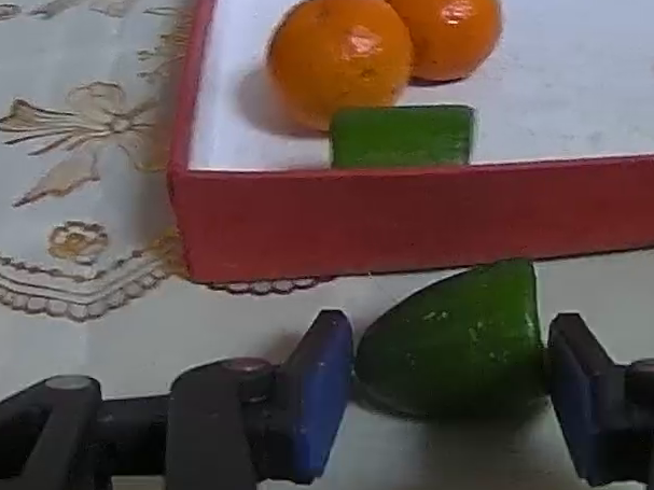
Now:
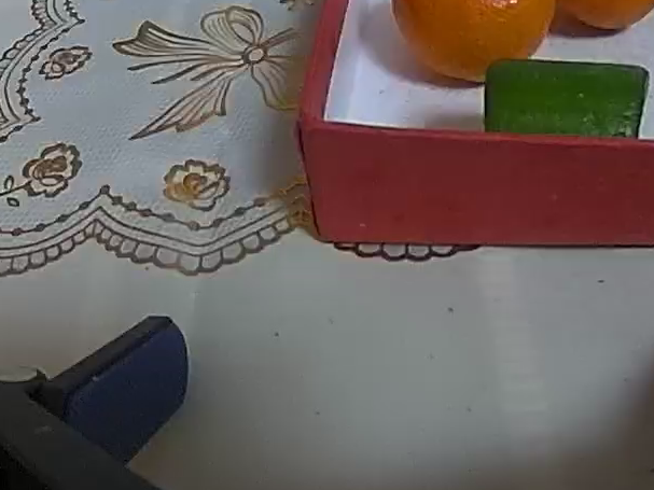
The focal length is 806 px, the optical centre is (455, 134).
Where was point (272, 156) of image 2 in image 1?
[144, 213]
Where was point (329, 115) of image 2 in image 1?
[195, 166]
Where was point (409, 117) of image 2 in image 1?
[266, 164]
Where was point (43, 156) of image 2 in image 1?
out of view
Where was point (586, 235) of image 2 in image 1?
[431, 257]
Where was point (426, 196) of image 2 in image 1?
[285, 233]
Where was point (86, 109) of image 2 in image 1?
out of view
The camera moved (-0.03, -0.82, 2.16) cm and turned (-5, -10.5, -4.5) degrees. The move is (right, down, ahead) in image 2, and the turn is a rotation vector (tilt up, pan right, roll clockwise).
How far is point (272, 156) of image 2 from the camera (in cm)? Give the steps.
Match in image 1: (144, 213)
Lens distortion: too large to triangulate
Estimated depth ≈ 20.2 cm
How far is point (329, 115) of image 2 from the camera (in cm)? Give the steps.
Match in image 1: (195, 166)
Lens distortion: too large to triangulate
Estimated depth ≈ 18.9 cm
